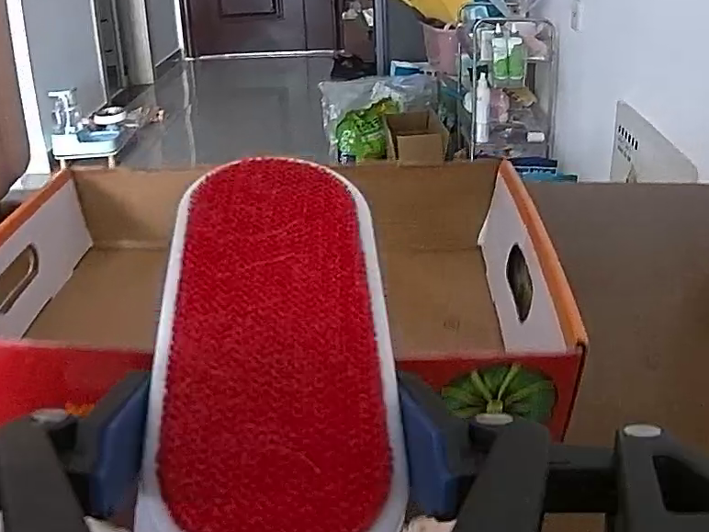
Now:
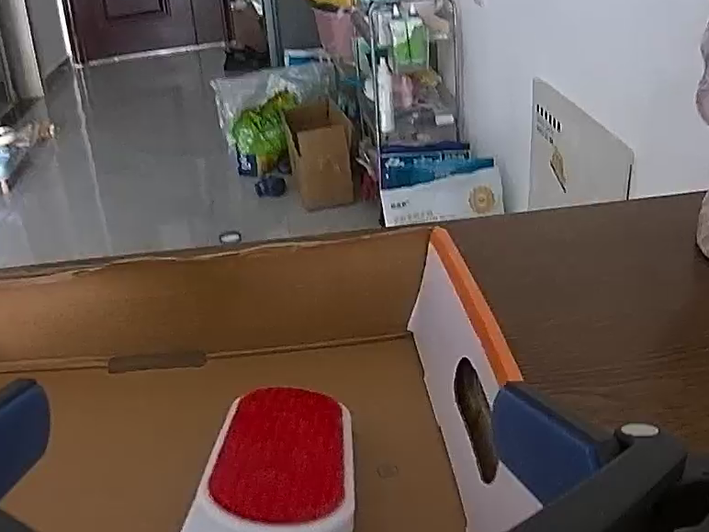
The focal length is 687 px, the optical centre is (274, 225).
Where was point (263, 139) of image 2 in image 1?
[364, 141]
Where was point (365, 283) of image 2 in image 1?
[447, 200]
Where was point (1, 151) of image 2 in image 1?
[111, 128]
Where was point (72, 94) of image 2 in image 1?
[180, 85]
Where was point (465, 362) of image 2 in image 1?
[515, 248]
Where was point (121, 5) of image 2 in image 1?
[236, 4]
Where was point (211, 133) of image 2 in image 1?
[314, 133]
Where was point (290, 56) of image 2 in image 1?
[396, 66]
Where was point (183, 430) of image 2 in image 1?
hidden
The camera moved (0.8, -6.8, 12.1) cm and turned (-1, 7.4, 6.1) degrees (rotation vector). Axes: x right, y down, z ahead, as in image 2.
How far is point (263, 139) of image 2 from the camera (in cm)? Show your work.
Same point in image 1: (364, 141)
Lens distortion: small
Corrected for the turn = (364, 141) rotated by (1, -7.4, -6.1) degrees = (265, 125)
Shift in y = 125 - 139 = -14 px
Pixels from centre = 125 - 225 = -100 px
Depth = (focal length * move down - pixels from centre * move ahead) / shift = (687 * (-6.8) - (-100) * 12.1) / (-14) = (-4671.6 - (-1210)) / (-14) = -3461.6 / (-14) = 247.3 cm
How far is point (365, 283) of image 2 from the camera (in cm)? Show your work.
Same point in image 1: (447, 200)
Lens distortion: small
Corrected for the turn = (447, 200) rotated by (1, -7.4, -6.1) degrees = (351, 176)
Shift in y = 176 - 283 = -107 px
Pixels from centre = 176 - 225 = -49 px
Depth = (focal length * move down - pixels from centre * move ahead) / shift = (687 * (-6.8) - (-49) * 12.1) / (-107) = (-4671.6 - (-592.9)) / (-107) = -4078.7 / (-107) = 38.1 cm
